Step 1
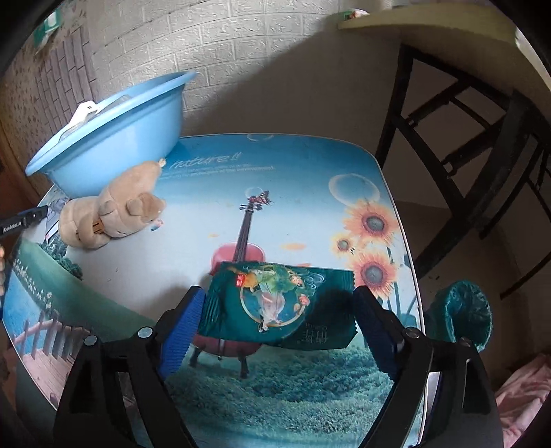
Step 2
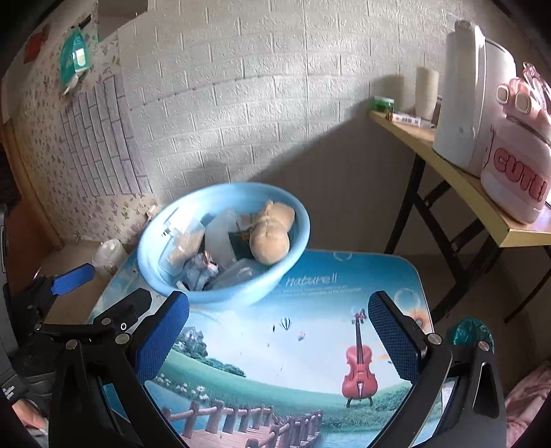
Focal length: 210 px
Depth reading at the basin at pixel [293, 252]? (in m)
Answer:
roughly 0.235 m
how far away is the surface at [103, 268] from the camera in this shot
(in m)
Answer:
roughly 0.814 m
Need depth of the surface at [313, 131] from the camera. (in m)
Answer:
roughly 0.607 m
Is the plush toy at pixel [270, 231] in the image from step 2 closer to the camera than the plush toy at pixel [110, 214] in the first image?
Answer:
no
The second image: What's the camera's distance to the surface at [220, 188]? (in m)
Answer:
roughly 0.378 m
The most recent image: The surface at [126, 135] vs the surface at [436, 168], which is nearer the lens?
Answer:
the surface at [436, 168]
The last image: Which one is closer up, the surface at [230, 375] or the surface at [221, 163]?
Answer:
the surface at [230, 375]
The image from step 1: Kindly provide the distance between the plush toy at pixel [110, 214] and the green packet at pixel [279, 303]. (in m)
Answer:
roughly 0.131 m
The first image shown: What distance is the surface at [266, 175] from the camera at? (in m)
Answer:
roughly 0.190 m
